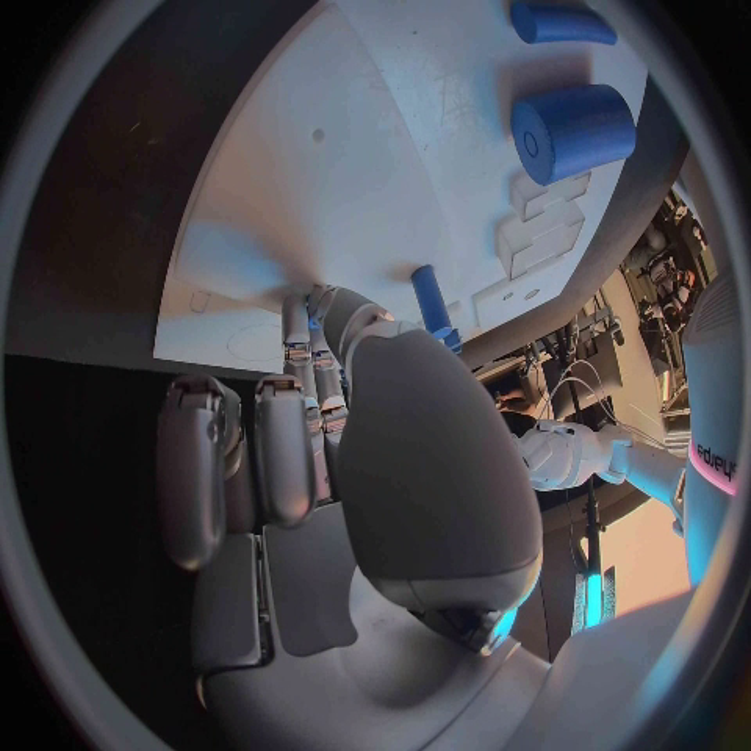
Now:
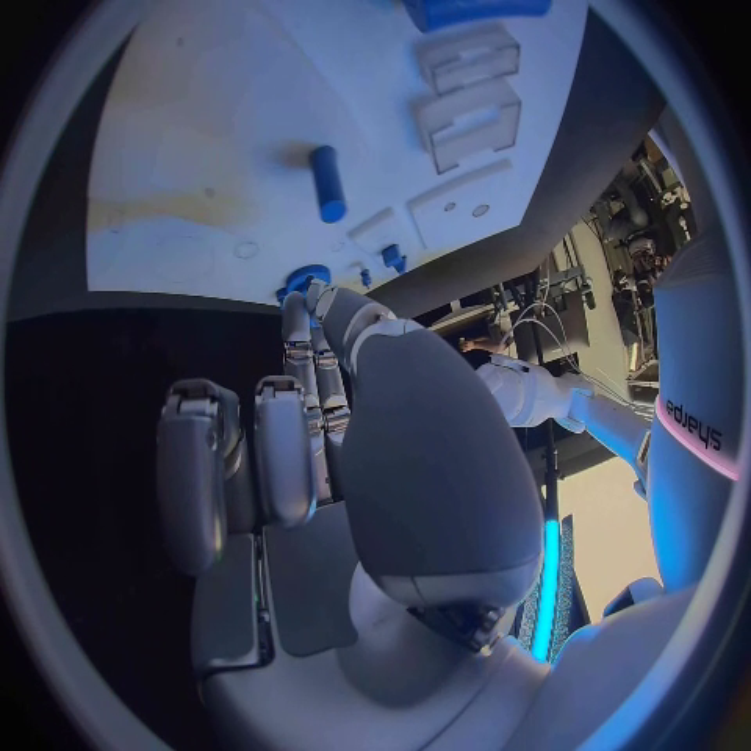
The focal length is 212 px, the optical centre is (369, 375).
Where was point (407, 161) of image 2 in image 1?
[482, 266]
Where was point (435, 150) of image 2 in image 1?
[513, 264]
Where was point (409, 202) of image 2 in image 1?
[474, 295]
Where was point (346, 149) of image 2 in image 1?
[440, 263]
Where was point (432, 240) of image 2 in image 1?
[486, 321]
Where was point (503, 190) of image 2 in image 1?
[552, 275]
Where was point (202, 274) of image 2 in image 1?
[275, 354]
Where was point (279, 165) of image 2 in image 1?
[381, 275]
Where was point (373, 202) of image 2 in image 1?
[446, 299]
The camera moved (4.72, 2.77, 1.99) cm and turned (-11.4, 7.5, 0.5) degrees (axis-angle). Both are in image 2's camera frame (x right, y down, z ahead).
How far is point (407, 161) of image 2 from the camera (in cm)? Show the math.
Match in image 1: (482, 266)
Lens distortion: too large to triangulate
Depth by eye ≈ 13.5 cm
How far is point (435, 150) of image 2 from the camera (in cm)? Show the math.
Match in image 1: (513, 264)
Lens distortion: too large to triangulate
Depth by eye ≈ 10.8 cm
